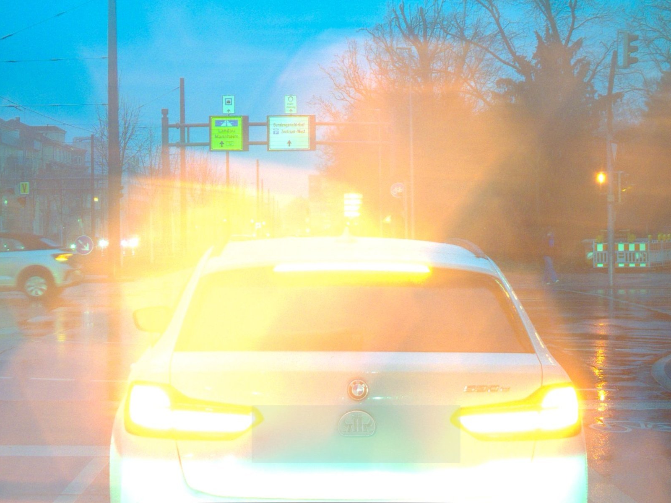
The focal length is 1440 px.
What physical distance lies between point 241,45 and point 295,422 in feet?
213

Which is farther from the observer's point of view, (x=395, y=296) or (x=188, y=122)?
(x=188, y=122)

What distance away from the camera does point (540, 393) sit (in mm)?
4907

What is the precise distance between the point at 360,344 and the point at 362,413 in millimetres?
233

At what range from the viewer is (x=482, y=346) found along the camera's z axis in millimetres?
4886

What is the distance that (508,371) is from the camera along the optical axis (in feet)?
16.2

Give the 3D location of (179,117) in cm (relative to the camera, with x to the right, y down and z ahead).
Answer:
(-751, -637, 6891)

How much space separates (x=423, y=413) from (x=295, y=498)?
20.3 inches

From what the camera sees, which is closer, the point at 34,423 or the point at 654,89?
the point at 34,423

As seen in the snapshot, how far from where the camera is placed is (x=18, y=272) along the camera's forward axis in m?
32.0

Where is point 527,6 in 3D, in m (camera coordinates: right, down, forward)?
(2.24, -2.84, 16.76)

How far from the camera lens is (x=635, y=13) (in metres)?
16.6

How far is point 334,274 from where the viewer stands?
201 inches

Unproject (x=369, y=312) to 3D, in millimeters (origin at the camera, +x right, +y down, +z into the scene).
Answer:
(116, 207, 4937)

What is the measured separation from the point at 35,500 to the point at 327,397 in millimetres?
1036

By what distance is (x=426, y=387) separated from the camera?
486 cm

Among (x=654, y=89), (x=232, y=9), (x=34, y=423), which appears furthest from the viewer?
(x=232, y=9)

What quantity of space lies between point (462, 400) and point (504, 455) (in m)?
0.23

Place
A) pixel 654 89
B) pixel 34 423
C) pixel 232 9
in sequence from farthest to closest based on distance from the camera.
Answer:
pixel 232 9
pixel 654 89
pixel 34 423

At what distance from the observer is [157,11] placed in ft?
224

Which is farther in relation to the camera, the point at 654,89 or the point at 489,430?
the point at 654,89

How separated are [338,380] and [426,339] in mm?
330

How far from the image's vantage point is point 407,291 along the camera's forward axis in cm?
491
